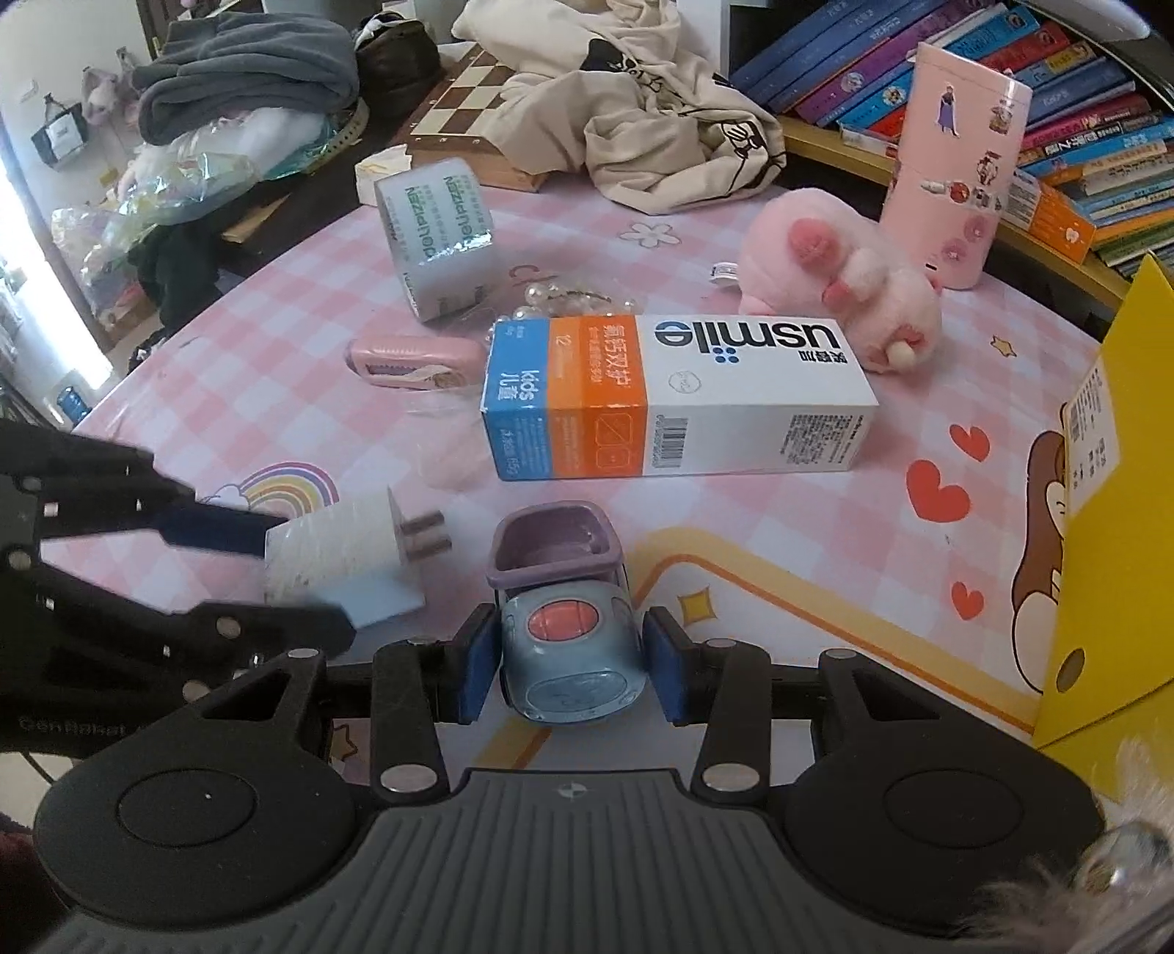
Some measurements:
Is the width of the cardboard box seen at 625,395 above 10 centimetres? No
What's the range from the camera to the beige cloth? A rough figure will do. 32 centimetres
Please determine how far apart the beige cloth seen at 609,94 and the pink sticker-covered cylinder seen at 963,130 are. A rough figure will do. 24 centimetres
